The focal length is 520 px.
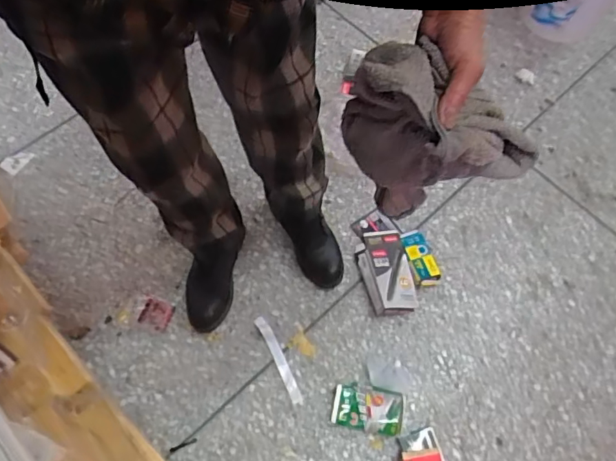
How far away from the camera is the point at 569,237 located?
119.6 cm

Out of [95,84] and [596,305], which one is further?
[596,305]

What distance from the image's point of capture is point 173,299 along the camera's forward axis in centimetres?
109.9

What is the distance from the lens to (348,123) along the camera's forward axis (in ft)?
1.812

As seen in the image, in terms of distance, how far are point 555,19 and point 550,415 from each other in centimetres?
101.3

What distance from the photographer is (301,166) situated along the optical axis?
0.936 metres

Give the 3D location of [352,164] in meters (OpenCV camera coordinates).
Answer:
(0.107, -0.158, 1.239)

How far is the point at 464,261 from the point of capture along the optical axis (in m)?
1.157

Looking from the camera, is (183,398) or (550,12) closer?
(183,398)

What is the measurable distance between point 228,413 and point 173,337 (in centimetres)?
19.3

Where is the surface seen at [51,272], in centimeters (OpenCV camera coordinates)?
(-55.7, 9.0, 111.7)

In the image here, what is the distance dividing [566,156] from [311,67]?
842 mm

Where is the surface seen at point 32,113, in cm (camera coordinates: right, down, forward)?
(-67.9, -28.7, 126.7)

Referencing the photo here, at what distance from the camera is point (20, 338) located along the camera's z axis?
0.705 metres

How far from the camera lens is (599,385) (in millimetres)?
1072

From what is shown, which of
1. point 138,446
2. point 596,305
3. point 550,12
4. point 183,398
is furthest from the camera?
point 550,12

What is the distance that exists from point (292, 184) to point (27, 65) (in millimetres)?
847

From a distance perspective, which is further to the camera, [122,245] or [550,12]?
[550,12]

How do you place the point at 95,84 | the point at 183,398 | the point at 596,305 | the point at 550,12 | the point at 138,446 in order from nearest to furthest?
the point at 95,84 < the point at 138,446 < the point at 183,398 < the point at 596,305 < the point at 550,12

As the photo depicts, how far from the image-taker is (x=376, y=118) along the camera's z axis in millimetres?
515

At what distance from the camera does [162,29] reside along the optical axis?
0.501 metres

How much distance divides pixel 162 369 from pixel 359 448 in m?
0.419

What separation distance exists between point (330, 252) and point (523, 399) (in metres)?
0.494
